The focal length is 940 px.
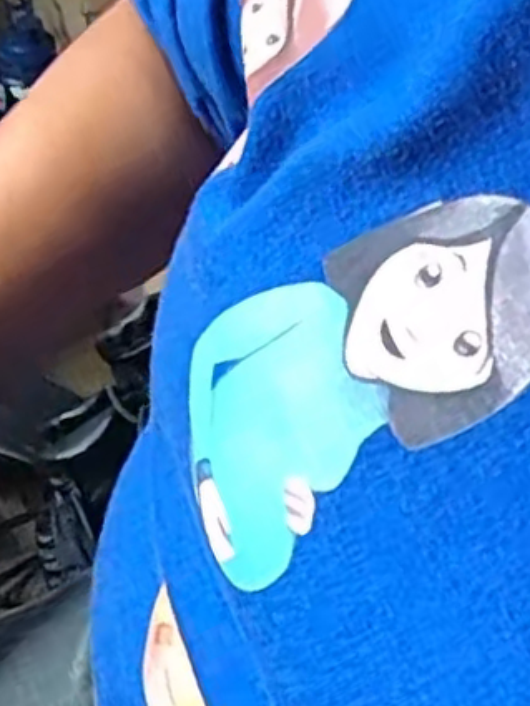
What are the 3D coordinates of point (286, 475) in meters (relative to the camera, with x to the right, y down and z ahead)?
(0.004, 0.022, 0.178)

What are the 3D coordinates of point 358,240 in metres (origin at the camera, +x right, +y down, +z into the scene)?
(0.018, -0.022, 0.185)

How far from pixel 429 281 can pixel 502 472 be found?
0.121 feet

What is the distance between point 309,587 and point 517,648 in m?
0.04

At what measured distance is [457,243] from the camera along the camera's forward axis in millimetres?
177

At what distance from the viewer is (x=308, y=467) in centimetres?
17.6

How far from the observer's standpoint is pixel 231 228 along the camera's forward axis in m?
0.20

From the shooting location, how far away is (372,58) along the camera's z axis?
7.72 inches

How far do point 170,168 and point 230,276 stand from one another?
173 mm

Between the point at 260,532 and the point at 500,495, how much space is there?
45mm

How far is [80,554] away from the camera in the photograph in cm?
69.1

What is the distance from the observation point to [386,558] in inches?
6.51

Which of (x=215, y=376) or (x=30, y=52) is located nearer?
(x=215, y=376)

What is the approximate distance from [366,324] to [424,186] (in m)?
0.03

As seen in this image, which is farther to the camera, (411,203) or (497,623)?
(411,203)

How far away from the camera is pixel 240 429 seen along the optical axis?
18.8 centimetres

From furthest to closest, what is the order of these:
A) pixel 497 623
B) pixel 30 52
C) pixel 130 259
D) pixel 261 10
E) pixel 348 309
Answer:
pixel 30 52
pixel 130 259
pixel 261 10
pixel 348 309
pixel 497 623

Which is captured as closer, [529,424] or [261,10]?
[529,424]

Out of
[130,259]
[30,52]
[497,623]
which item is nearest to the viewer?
[497,623]

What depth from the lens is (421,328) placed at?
0.571 ft

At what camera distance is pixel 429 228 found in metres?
0.18

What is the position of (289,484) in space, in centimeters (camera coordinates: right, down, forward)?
(0.4, 2.4, 17.8)
